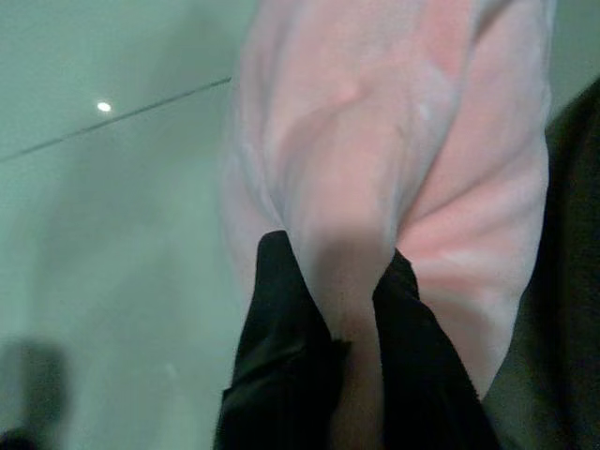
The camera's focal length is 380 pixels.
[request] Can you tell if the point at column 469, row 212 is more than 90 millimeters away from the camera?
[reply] yes
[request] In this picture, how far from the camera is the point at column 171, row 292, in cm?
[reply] approx. 44.3 centimeters
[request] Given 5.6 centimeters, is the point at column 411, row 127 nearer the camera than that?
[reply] no
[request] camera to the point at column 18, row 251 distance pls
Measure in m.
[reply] approx. 0.468 meters
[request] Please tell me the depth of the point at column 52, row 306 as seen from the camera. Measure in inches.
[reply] approx. 17.7 inches
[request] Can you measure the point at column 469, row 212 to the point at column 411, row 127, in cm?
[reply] approx. 3.9 centimeters
